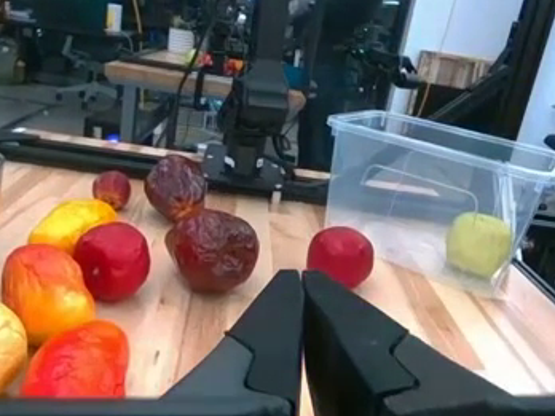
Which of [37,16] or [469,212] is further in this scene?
[37,16]

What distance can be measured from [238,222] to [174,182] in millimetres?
158

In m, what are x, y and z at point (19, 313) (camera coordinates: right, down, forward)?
(-0.178, 0.072, 0.348)

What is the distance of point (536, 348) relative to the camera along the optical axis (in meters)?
0.49

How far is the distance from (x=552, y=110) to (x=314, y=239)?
12.113 feet

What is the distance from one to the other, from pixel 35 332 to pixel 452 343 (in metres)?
0.35

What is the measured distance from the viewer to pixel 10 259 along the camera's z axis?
386 mm

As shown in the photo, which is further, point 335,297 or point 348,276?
point 348,276

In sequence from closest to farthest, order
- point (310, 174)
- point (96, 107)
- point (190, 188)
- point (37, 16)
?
point (190, 188)
point (310, 174)
point (96, 107)
point (37, 16)

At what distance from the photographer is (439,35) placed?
3.71m

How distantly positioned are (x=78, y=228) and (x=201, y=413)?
466 mm

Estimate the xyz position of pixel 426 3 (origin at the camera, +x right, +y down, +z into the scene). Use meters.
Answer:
(1.040, -1.432, 3.634)

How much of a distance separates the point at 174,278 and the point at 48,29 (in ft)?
14.75

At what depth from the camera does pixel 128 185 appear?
2.109 ft

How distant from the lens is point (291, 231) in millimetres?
660

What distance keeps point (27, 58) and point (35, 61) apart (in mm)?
73

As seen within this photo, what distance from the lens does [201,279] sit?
0.46 meters

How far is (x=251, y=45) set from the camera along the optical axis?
718 millimetres

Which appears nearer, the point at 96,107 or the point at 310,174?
the point at 310,174

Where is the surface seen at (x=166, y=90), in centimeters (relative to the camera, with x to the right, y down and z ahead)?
(-43.6, -46.2, 200.5)

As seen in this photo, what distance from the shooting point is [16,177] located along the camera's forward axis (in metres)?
0.68

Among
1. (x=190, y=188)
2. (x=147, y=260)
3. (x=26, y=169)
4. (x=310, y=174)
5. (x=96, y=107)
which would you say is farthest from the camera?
(x=96, y=107)

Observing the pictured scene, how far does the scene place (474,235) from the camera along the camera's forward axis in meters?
0.56
